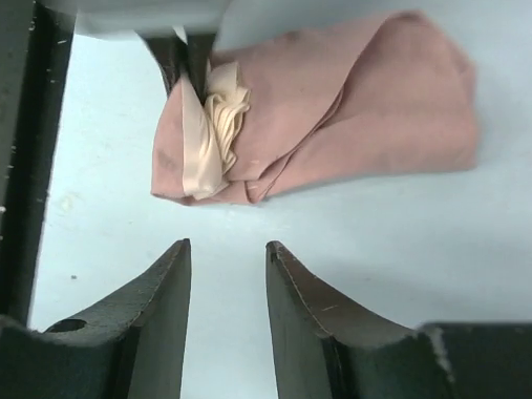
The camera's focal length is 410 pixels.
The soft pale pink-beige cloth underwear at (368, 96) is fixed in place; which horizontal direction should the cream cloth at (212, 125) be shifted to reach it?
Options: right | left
right
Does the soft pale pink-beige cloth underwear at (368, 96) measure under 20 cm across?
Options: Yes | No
Yes
